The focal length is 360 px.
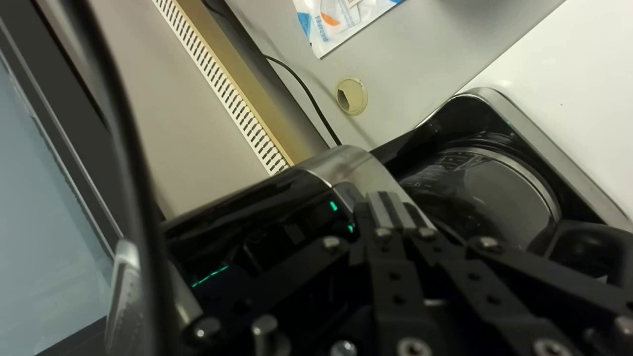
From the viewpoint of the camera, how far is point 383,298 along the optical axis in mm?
90

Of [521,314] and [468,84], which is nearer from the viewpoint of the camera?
[521,314]

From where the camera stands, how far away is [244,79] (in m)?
0.624

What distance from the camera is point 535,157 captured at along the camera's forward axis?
0.337m

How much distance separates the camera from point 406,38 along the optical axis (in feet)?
1.946

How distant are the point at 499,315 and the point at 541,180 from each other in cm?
29.1

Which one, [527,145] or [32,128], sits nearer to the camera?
[527,145]

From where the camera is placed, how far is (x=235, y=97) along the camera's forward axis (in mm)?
610

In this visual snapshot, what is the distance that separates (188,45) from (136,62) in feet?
0.309

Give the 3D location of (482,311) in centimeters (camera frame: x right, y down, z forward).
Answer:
(3.9, 3.1, 8.5)

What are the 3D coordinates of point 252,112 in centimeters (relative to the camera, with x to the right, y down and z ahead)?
(-10.5, -10.9, 59.4)

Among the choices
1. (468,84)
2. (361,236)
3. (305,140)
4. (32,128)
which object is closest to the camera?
(361,236)

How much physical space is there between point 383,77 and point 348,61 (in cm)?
7.9

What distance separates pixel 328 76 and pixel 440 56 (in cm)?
22.9

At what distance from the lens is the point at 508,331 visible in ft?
0.250

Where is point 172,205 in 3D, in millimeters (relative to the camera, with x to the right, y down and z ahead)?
(-204, 37, 512)

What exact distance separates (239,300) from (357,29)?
0.632 m

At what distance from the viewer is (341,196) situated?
0.175 m

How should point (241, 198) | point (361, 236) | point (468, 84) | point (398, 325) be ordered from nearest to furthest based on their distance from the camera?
point (398, 325) < point (361, 236) < point (241, 198) < point (468, 84)

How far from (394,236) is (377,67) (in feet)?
1.853

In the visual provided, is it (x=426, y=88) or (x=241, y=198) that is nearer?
(x=241, y=198)

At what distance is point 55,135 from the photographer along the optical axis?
0.492 m

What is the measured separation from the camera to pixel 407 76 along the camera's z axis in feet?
2.017
